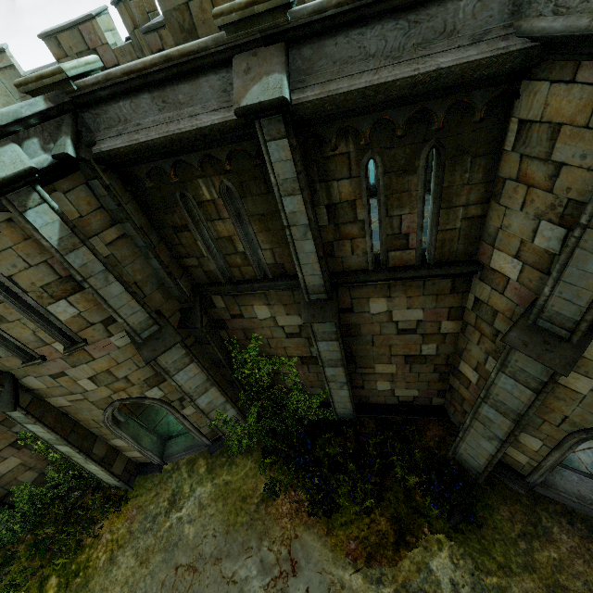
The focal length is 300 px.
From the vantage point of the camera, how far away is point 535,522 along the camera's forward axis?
302 inches

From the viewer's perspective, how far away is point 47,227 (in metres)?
5.17

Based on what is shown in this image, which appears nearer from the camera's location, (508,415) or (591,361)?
(591,361)

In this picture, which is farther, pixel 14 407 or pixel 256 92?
pixel 14 407

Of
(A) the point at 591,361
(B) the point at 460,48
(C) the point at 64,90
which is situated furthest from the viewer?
(A) the point at 591,361

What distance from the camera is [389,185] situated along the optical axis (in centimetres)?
527

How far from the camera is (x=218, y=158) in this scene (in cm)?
524

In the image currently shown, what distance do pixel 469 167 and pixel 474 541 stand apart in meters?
8.89

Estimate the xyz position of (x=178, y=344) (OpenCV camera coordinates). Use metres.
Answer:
(-3.05, 1.23, 7.65)

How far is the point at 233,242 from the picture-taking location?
6.67m

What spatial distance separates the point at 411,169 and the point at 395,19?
1986 millimetres

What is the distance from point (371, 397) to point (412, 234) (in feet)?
20.5

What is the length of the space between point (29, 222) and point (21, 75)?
31.8 ft

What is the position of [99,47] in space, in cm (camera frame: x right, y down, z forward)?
(-650, -821, 979)

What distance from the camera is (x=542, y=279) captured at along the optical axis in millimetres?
4930

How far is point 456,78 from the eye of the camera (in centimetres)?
381

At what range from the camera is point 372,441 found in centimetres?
947

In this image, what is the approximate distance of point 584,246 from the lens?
3910mm

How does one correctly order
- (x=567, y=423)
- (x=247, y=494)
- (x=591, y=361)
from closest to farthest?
(x=591, y=361) → (x=567, y=423) → (x=247, y=494)

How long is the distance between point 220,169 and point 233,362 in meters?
6.09

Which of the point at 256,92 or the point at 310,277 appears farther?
the point at 310,277

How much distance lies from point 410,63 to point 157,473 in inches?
518

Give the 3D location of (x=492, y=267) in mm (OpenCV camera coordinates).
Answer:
(3829, -570, 5793)
